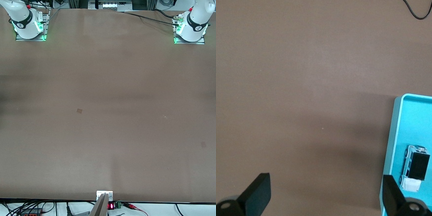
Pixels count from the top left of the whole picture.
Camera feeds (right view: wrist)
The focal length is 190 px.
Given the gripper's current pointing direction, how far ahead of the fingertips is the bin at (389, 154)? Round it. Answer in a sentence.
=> Depth-wise, along the approach, the bin at (389, 154) lies in front of the fingers by 32 centimeters.
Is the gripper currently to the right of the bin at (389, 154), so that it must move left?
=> No.
